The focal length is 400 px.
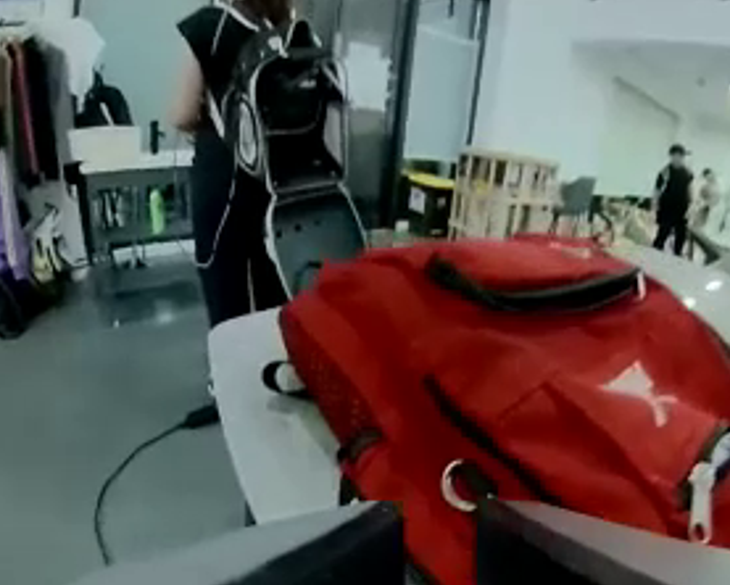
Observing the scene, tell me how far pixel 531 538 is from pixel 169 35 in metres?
3.12

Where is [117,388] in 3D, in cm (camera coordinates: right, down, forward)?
(-96.7, 35.7, 144.0)

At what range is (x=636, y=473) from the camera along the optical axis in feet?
0.52

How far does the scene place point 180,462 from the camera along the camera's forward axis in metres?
1.15

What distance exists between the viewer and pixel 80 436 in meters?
1.21

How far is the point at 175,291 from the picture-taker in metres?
2.21

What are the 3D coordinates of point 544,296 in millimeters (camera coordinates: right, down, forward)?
(109, 2, 227)

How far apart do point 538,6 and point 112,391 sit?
4.65 metres

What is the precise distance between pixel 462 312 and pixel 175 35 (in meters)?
3.00

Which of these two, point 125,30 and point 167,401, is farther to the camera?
point 125,30

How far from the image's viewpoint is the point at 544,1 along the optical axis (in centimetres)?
334.6

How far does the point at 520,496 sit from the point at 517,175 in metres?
2.68

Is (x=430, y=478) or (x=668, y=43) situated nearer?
(x=430, y=478)

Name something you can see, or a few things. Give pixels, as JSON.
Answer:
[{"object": "person", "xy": [217, 61]}]

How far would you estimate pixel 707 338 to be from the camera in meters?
0.25

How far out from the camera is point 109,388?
1440 millimetres

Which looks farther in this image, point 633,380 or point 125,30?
point 125,30

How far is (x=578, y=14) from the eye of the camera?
363.3cm
